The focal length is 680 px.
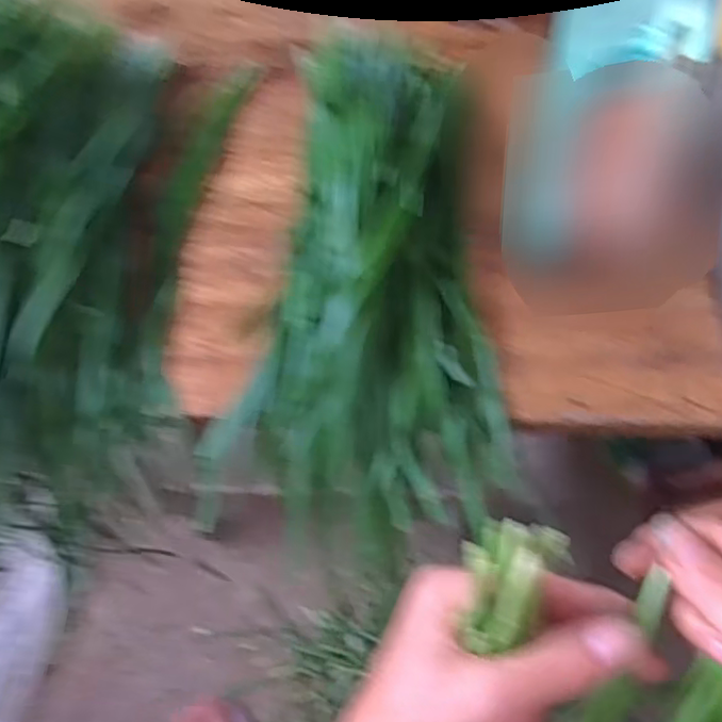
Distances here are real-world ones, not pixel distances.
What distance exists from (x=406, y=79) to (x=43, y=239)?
0.250m

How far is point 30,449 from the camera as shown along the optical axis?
0.371 m

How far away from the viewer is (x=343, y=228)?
0.386 meters

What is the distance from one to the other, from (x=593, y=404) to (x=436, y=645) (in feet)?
0.514

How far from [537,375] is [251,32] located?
39.0 cm

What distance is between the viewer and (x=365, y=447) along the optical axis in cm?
35.5

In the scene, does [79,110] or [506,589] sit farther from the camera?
[79,110]

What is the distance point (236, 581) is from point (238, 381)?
22.16 inches

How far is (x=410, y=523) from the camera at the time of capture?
13.82 inches

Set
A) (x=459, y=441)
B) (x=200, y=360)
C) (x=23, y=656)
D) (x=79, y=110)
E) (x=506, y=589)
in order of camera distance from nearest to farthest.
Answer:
(x=506, y=589) → (x=459, y=441) → (x=200, y=360) → (x=79, y=110) → (x=23, y=656)

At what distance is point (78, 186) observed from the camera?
423 mm

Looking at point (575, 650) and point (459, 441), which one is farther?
point (459, 441)

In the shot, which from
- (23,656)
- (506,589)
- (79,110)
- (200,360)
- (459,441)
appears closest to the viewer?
(506,589)

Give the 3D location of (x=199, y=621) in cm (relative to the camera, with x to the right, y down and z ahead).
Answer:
(-20.6, 33.3, 86.5)

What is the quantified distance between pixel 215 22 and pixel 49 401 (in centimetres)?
36.8

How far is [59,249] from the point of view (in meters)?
0.397

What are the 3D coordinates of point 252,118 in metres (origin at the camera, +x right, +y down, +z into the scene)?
(-0.080, -0.179, 0.501)

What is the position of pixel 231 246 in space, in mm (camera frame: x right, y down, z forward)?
(-83, -74, 436)

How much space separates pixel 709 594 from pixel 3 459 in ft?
1.140

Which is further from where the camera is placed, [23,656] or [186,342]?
[23,656]

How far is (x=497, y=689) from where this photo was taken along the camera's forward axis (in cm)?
25.9

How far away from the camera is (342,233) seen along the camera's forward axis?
0.385 meters

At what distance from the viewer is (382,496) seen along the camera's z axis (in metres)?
0.352
